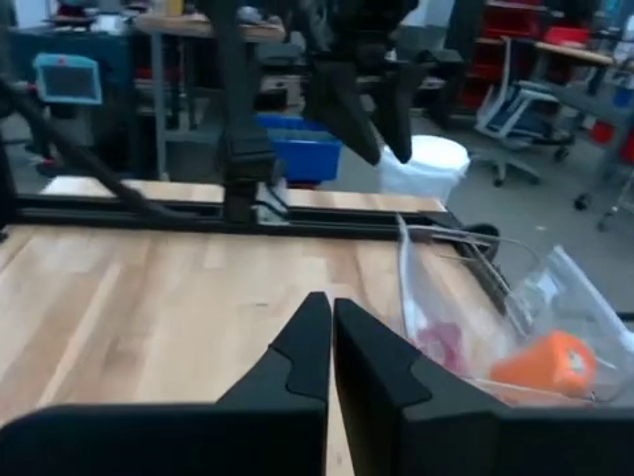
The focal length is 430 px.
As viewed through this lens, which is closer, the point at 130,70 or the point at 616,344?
the point at 616,344

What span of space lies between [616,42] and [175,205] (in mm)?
3176

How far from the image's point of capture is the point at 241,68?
1.930 feet

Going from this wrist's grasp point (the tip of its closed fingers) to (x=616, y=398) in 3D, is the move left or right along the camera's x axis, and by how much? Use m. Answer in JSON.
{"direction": "right", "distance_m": 0.234}

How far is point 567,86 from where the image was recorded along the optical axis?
336.8 cm

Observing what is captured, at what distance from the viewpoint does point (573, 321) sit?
398 mm

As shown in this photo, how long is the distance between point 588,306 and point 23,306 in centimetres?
59.0

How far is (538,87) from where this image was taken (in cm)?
316.4

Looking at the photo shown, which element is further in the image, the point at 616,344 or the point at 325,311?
the point at 616,344

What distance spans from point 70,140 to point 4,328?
267 millimetres

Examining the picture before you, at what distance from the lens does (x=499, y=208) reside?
2.868m

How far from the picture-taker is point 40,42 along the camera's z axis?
76.93 inches

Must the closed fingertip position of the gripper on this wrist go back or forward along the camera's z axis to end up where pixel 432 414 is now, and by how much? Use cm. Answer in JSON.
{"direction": "back", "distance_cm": 5.4}

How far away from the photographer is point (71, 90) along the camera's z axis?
79.27 inches

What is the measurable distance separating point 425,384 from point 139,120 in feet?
8.200

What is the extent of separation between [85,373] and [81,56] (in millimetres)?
2067

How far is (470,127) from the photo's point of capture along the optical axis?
145.03 inches

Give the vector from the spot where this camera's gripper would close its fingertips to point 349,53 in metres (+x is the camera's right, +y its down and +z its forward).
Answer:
(0.020, -0.159, 0.219)

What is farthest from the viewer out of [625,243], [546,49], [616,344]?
[546,49]

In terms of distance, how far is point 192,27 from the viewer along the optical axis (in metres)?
1.974

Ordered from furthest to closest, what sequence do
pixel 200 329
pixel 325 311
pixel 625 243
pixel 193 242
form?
1. pixel 625 243
2. pixel 193 242
3. pixel 200 329
4. pixel 325 311

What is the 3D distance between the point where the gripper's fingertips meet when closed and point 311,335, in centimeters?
2.9

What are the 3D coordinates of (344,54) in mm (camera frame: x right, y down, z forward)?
(20, -138, 326)

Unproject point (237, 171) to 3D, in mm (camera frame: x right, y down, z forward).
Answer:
(-117, -97, 617)

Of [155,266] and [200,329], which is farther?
[155,266]

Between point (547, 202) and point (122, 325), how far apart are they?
10.201ft

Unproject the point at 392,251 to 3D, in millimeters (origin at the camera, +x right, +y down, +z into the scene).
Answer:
(118, 22, 682)
